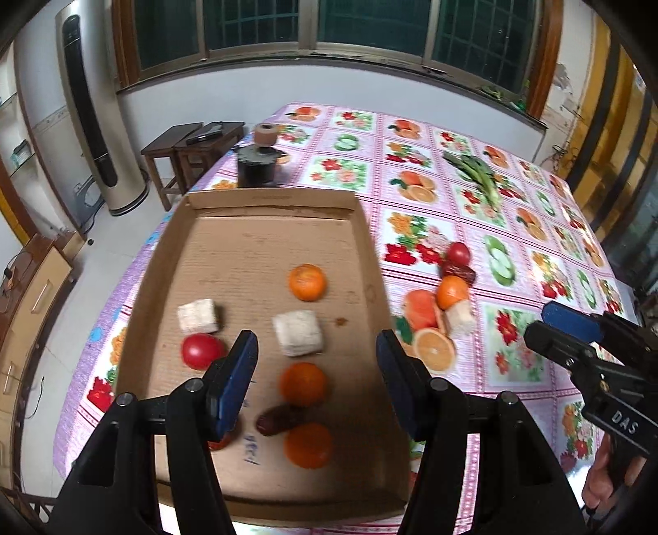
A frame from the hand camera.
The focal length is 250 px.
If the tangerine at <302, 383> and the red tomato at <200, 348> swapped places, on which side of the tangerine at <302, 383> would the red tomato at <200, 348> then be in the image, right or left?
right
Which thirds line would the red tomato at <200, 348> have to cross the centre of the frame to reach: right or left?
right
